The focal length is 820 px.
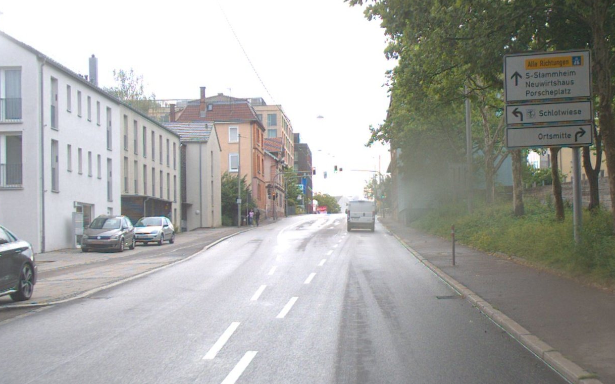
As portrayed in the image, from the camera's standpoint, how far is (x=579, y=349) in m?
8.38

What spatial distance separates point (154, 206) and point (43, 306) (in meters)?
42.7

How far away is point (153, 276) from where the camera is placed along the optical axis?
20.6 metres

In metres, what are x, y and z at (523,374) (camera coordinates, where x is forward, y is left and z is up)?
(7.62, -2.06, -1.67)

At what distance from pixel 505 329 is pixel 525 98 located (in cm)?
917

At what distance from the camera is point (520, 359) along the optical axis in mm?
8502

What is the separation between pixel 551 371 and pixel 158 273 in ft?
49.4

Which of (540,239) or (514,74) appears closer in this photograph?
(514,74)

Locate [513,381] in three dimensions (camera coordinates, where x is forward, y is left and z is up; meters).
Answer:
(7.35, -1.90, -1.66)

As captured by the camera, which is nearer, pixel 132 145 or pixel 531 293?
pixel 531 293

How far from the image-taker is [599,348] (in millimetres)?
8433

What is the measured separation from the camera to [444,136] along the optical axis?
52.3 metres

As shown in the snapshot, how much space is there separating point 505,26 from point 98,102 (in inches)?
1140

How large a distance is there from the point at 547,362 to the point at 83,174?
1437 inches

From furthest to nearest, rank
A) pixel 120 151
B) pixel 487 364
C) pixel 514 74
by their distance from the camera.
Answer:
1. pixel 120 151
2. pixel 514 74
3. pixel 487 364

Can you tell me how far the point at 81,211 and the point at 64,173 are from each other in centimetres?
319

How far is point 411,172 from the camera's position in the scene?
228ft

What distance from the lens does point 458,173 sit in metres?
45.6

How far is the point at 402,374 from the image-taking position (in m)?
7.79

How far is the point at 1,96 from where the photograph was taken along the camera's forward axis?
36647 millimetres

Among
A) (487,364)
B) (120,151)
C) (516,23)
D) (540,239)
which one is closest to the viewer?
(487,364)

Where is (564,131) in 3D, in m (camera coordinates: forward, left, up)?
(18.40, -5.92, 1.33)

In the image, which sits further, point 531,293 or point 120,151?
point 120,151
